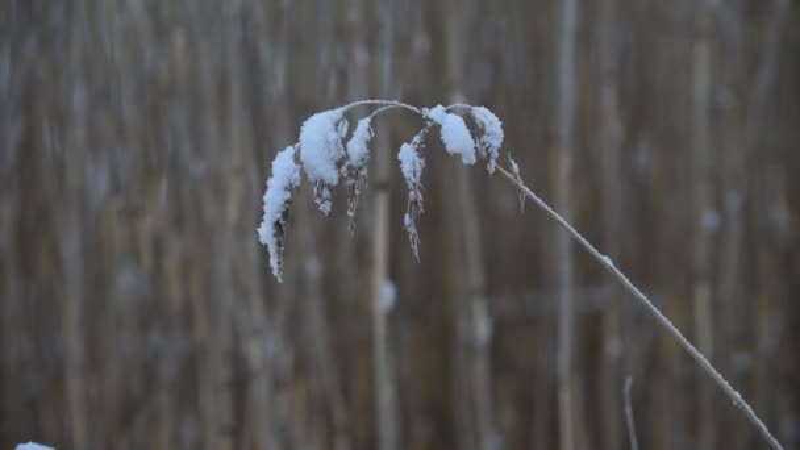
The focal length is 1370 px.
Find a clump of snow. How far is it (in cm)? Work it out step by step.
Position in the image: (278, 205)
Opposite edges: (273, 274), (287, 148)
Apparent size = √((287 - 273)² + (274 - 148)²) = 127 px
True size ≈ 6.2 cm
Depth = focal length × true size / apparent size = 1370 × 6.2 / 127 = 66.9 cm
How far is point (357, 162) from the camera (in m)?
0.657
